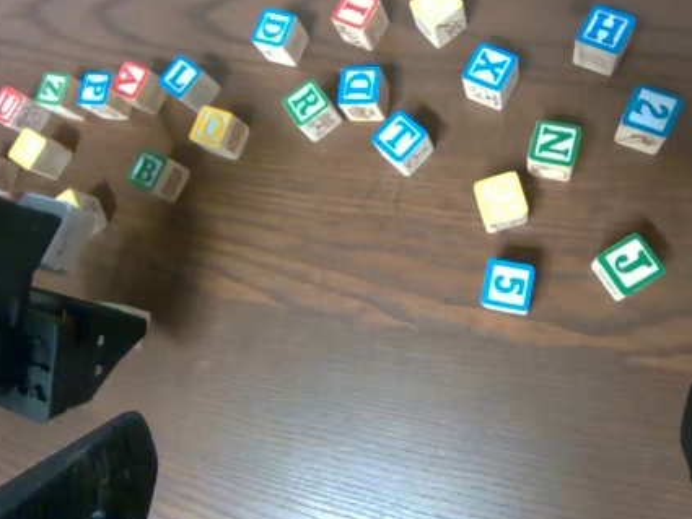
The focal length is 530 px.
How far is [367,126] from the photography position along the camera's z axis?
1.362 feet

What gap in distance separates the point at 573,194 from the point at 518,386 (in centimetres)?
13.8

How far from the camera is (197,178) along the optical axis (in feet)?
1.498

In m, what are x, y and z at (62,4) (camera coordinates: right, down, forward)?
(-0.279, -0.254, 0.546)

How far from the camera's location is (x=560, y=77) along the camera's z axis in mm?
373

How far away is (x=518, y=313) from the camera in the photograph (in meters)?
0.332

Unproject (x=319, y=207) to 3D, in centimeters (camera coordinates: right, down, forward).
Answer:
(-1.9, -4.1, 41.6)

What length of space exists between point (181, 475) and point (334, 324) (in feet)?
0.536

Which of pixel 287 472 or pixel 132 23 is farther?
pixel 132 23

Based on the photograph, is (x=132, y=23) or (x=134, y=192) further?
(x=132, y=23)

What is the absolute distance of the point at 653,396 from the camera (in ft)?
1.044

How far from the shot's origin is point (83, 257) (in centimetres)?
47.9

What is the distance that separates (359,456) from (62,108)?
39.0 centimetres

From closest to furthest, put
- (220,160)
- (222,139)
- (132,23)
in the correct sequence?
(222,139) < (220,160) < (132,23)

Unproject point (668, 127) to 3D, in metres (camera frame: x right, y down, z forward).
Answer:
(0.206, -0.084, 0.314)

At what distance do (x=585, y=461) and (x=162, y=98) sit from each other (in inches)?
17.34

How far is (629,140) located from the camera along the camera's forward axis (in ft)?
1.122

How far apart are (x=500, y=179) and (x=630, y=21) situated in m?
0.140

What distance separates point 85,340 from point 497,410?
270 millimetres

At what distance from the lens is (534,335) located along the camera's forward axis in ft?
1.141

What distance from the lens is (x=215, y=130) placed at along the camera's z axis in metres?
0.422

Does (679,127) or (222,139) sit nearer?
(679,127)

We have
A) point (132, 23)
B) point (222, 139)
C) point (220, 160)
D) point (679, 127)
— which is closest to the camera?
point (679, 127)
